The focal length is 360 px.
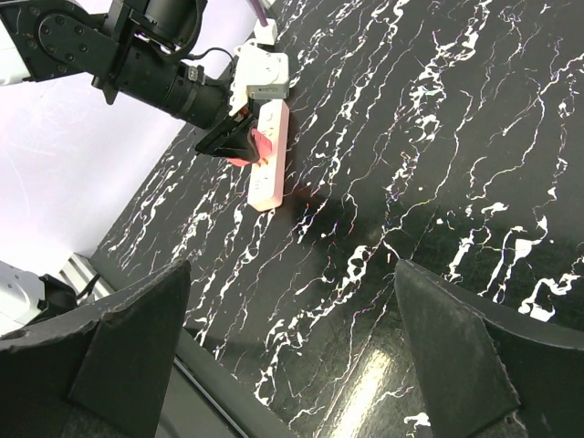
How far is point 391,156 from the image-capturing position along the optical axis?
0.446 metres

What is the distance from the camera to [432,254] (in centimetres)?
36.0

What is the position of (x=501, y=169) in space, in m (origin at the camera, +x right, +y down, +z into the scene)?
(0.213, -0.055, 0.366)

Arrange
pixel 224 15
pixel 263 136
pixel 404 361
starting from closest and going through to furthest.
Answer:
pixel 404 361 → pixel 263 136 → pixel 224 15

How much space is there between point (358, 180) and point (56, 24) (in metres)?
0.339

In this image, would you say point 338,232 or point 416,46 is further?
point 416,46

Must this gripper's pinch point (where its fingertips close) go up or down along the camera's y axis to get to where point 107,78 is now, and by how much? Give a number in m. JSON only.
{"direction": "up", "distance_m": 0.154}

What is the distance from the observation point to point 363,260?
0.397 meters

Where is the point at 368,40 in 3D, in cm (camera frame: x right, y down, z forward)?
(12.0, -30.2, 58.7)

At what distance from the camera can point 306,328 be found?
393 millimetres

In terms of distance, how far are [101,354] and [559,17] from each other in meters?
0.562

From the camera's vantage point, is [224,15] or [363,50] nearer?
[363,50]

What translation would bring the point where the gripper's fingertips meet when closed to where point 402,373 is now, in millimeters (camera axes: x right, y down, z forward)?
(99, 117, 173)

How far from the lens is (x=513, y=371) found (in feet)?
0.230

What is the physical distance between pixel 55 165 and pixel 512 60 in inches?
30.44

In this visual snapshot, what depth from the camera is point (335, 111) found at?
542mm

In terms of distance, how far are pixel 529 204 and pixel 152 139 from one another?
0.723m

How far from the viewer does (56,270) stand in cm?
74.3

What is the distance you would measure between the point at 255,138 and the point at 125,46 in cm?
18.7

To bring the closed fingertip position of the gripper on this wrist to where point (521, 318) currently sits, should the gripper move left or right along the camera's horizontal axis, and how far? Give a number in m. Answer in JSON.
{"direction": "right", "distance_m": 0.057}

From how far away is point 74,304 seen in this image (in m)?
0.472

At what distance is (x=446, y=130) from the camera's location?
42.4cm

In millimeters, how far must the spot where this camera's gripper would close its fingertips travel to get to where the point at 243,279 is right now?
337

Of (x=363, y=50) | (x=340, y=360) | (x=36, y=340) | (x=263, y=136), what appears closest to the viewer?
(x=36, y=340)

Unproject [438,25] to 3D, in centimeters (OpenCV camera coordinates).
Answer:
(20.9, -29.0, 51.8)

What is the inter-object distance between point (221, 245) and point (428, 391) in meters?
0.440

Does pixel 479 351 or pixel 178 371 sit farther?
pixel 178 371
